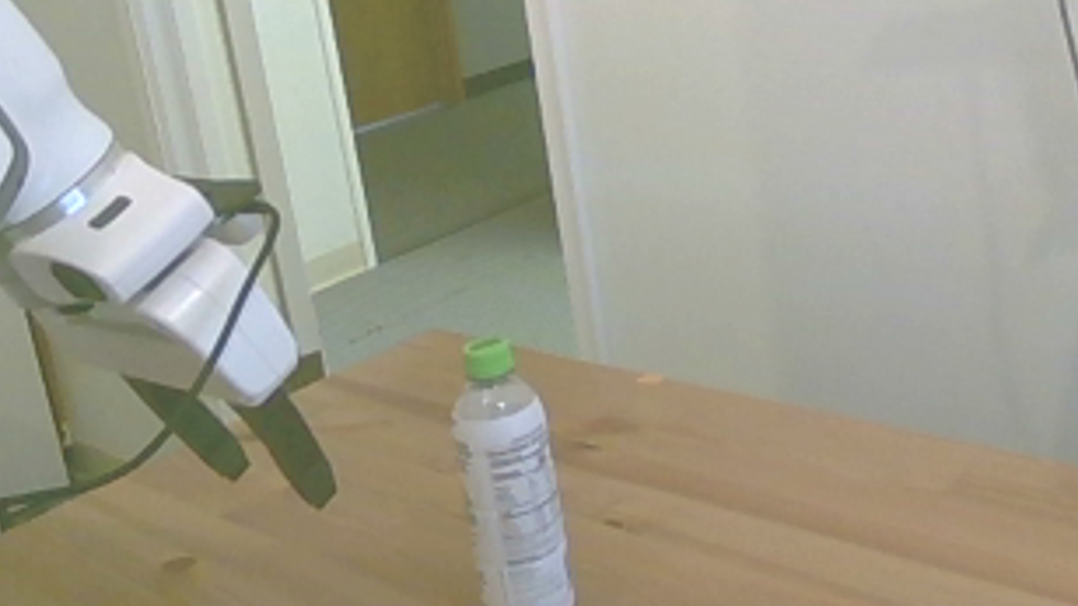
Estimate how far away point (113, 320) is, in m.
0.71
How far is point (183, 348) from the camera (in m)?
0.67
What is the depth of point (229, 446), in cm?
80.9
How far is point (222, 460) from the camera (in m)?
0.81
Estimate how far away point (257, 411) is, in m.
0.71
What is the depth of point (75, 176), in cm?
65.3
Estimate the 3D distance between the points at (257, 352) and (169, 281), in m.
0.05
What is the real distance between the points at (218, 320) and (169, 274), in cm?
3.1
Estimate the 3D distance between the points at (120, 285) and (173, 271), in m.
0.03
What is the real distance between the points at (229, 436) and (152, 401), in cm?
5.1
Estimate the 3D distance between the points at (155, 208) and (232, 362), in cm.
8.1
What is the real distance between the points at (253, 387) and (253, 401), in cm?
4.6
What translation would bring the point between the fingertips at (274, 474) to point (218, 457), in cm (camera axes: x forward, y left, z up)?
1.8, 3.7, 0.6
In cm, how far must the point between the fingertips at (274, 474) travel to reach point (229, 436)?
4.4
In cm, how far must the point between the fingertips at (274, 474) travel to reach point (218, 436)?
4.5
